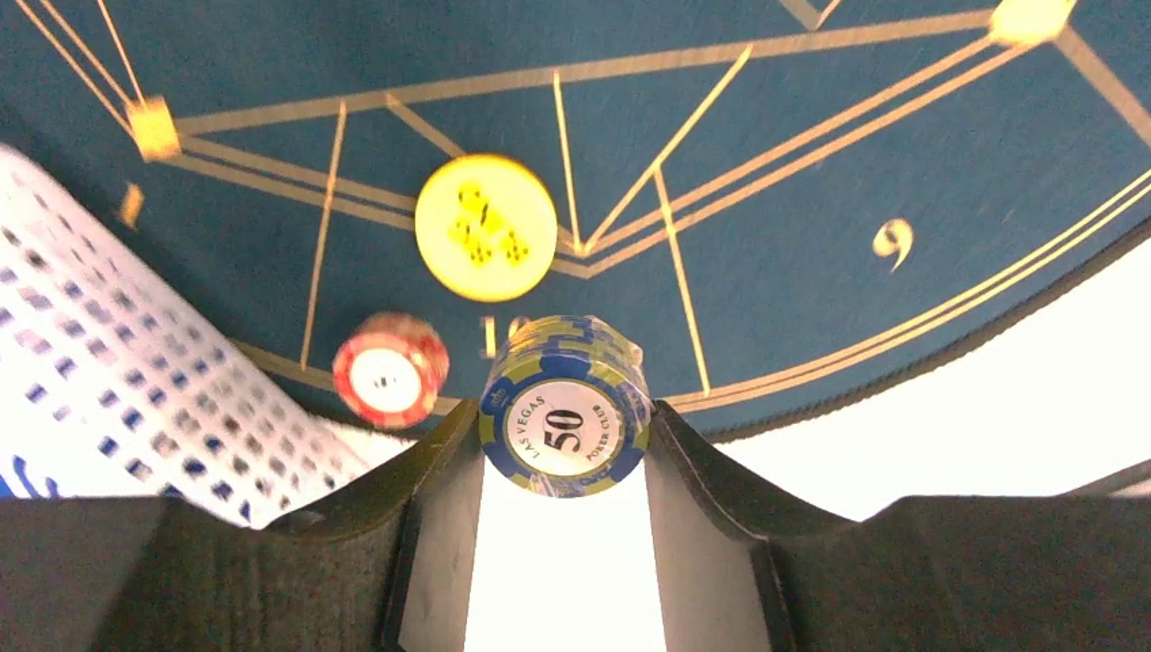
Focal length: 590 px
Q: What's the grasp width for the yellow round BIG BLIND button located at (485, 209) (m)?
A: 0.051 m
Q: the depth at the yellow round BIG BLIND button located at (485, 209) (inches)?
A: 8.0 in
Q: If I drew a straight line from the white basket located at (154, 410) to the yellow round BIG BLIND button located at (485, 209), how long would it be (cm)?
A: 12.3 cm
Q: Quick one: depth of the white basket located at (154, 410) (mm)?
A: 181 mm
